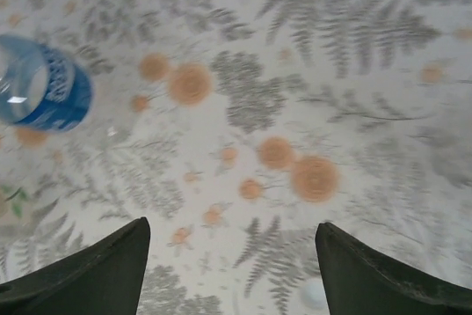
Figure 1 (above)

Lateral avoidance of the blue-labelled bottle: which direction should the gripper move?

right

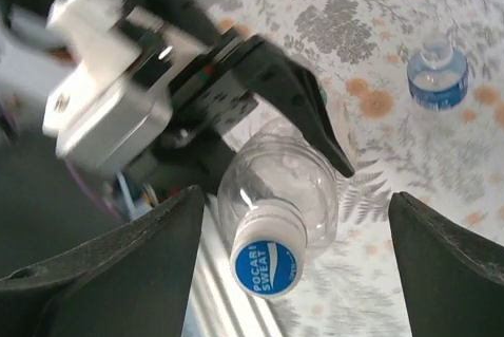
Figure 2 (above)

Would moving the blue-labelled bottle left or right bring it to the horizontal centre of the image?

left

